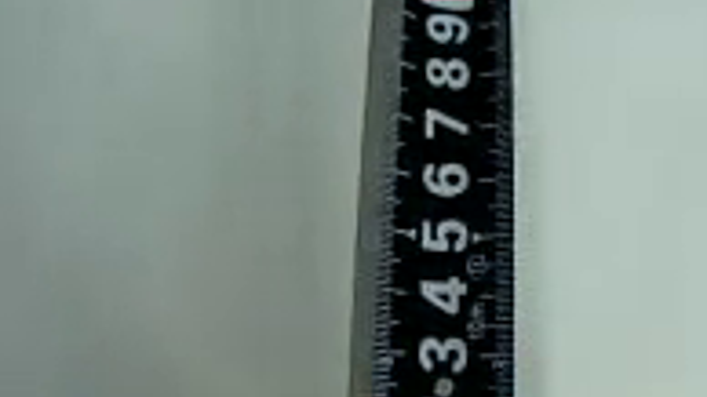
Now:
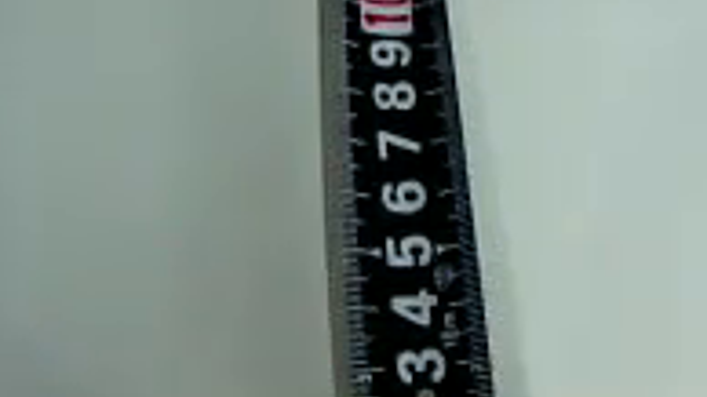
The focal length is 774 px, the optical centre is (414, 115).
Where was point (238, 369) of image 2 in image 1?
[242, 202]
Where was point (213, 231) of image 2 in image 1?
[238, 69]
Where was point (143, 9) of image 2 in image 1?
out of view
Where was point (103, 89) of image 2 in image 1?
out of view
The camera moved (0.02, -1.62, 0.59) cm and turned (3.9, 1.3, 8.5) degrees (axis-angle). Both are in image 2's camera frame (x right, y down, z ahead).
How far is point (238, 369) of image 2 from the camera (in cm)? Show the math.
In image 1: (242, 202)
Lens distortion: too large to triangulate
Estimated depth ≈ 13.7 cm
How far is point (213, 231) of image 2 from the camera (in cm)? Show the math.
In image 1: (238, 69)
Lens distortion: small
Corrected for the turn = (238, 69) rotated by (-3.9, -1.3, -8.5) degrees = (219, 149)
Disparity in y = 149 - 231 = -82 px
Pixels from centre = 149 - 115 = 34 px
Depth = (focal length * move down - pixels from centre * move ahead) / disparity = (774 * (-1.62) - 34 * 0.59) / (-82) = (-1253.88 - 20.06) / (-82) = -1273.94 / (-82) = 15.5 cm
